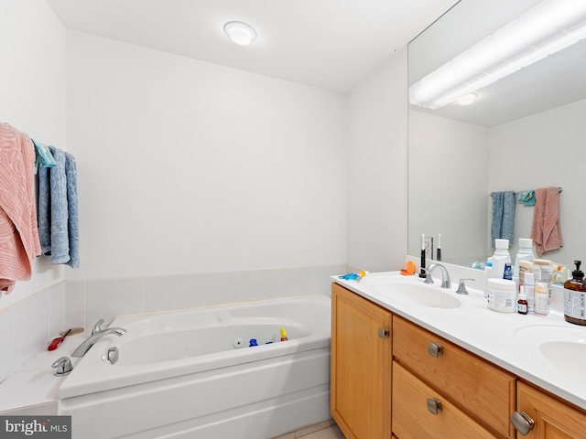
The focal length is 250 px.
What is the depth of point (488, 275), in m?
1.083
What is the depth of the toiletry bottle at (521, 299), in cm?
89.2
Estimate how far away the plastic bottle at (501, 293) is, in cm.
89.8
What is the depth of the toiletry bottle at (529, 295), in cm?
90.4
